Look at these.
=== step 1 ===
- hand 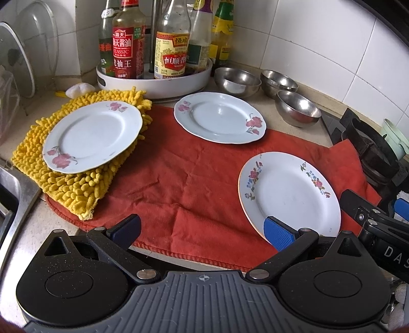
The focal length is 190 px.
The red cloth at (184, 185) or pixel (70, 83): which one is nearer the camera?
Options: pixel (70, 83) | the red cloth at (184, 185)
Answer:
the red cloth at (184, 185)
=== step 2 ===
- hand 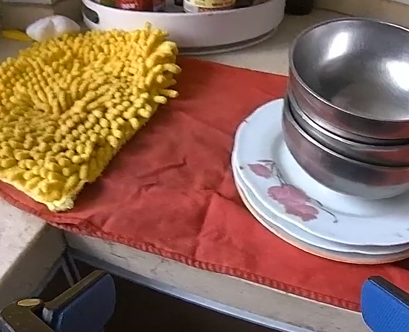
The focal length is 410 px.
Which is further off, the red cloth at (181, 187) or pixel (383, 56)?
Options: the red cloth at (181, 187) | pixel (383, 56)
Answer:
the red cloth at (181, 187)
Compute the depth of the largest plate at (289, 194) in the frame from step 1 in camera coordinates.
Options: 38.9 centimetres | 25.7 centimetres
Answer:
25.7 centimetres
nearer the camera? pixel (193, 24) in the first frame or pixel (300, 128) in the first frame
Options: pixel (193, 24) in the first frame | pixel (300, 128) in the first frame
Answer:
pixel (193, 24) in the first frame
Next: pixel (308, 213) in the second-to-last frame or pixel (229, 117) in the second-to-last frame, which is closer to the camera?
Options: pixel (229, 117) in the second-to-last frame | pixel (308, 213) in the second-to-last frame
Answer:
pixel (308, 213) in the second-to-last frame
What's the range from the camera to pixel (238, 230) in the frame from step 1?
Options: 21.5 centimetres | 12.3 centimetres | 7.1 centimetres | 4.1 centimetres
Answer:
21.5 centimetres
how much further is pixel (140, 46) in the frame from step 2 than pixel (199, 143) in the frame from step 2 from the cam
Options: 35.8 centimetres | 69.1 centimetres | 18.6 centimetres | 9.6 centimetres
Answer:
9.6 centimetres
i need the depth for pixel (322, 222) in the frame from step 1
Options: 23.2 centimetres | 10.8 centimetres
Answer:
23.2 centimetres
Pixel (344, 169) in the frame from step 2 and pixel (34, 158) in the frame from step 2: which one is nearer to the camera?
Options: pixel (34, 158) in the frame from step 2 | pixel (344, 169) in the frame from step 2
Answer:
pixel (344, 169) in the frame from step 2
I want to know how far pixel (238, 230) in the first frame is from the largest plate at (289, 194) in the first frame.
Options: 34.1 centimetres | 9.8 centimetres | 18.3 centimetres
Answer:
9.8 centimetres
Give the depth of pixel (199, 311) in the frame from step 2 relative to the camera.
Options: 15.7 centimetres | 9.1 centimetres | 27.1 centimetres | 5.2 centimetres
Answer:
27.1 centimetres
